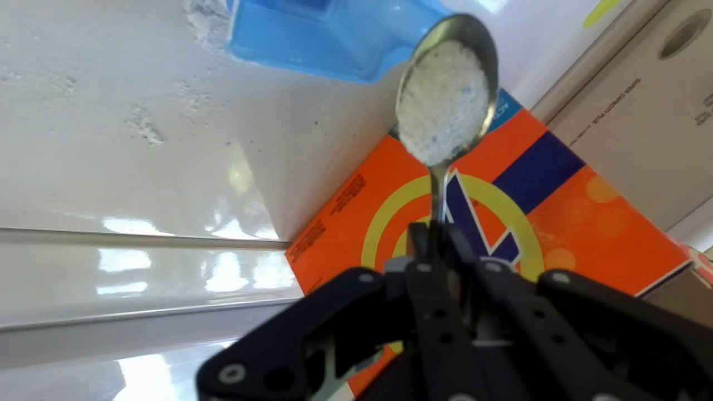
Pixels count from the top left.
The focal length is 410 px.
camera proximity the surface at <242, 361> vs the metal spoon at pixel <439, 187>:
the surface at <242, 361>
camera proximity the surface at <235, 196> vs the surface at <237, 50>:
the surface at <237, 50>
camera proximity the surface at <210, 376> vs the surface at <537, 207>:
the surface at <210, 376>
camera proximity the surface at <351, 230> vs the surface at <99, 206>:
the surface at <99, 206>
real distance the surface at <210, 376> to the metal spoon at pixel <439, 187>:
0.107 m
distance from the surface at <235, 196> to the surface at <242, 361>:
0.213 m
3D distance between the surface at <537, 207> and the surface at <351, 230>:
0.141 m
